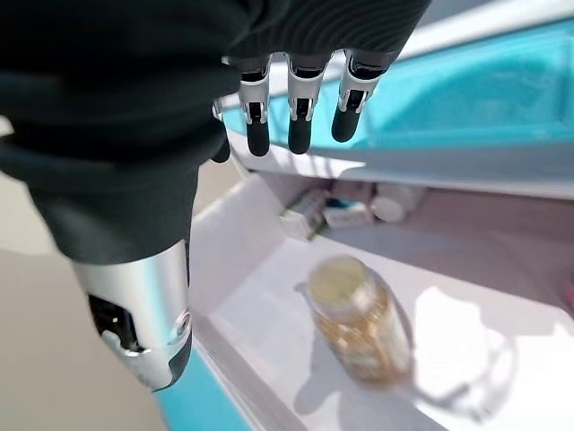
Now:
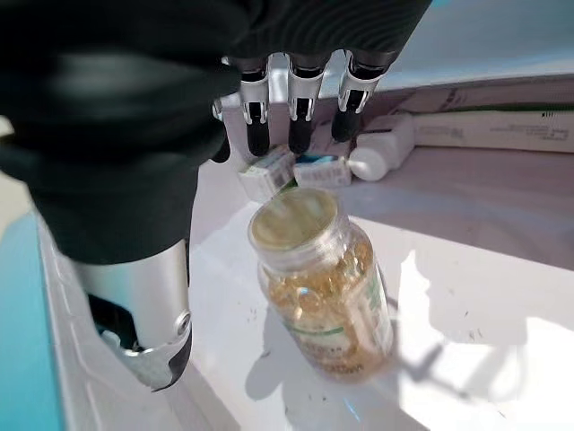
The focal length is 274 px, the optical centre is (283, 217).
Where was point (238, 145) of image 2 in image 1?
[277, 192]
